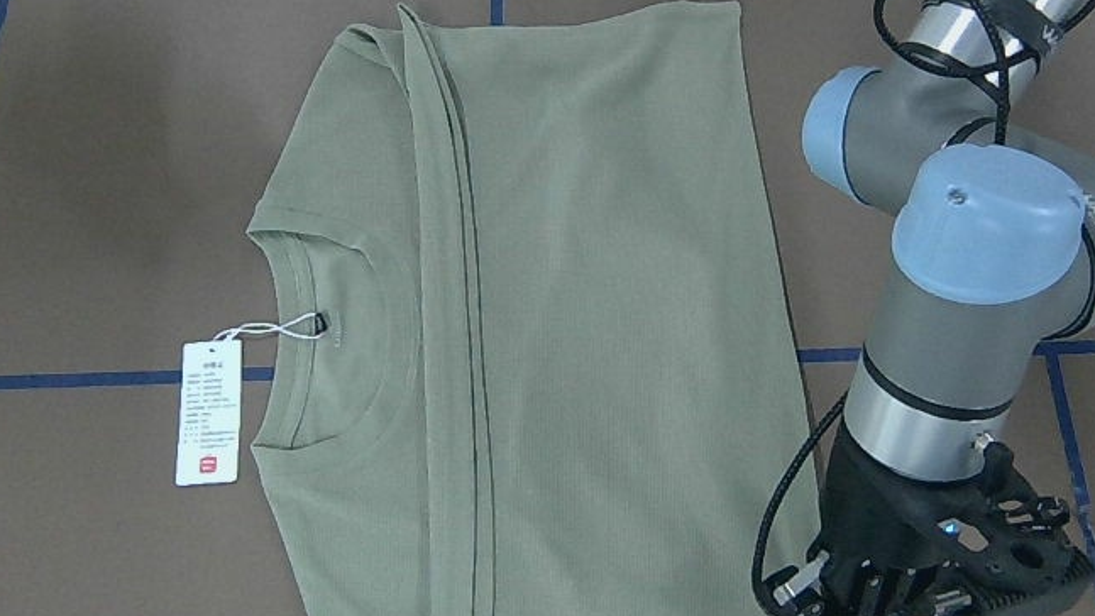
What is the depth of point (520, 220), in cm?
86.7
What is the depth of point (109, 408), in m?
0.808
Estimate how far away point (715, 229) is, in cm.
86.9
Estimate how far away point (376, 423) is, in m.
0.806
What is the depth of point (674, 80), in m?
0.925
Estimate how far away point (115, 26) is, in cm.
93.2
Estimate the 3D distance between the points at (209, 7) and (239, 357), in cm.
30.3
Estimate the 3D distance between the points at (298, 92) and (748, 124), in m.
0.354
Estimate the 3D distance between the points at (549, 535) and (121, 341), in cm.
33.4
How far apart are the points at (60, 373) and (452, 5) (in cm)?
40.8
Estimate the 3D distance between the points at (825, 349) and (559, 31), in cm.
32.5
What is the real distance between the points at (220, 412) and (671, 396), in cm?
31.2
